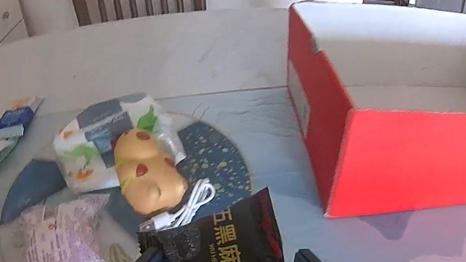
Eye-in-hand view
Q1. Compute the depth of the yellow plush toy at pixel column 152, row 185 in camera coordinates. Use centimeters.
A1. 27.6 centimeters.

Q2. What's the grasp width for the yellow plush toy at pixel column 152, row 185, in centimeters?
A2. 4.6 centimeters.

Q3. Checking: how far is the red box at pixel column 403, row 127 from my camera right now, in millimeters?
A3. 226 millimeters.

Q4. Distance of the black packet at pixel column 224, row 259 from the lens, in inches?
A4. 5.2 inches.

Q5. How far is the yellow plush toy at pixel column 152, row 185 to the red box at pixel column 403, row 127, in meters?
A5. 0.185 meters.

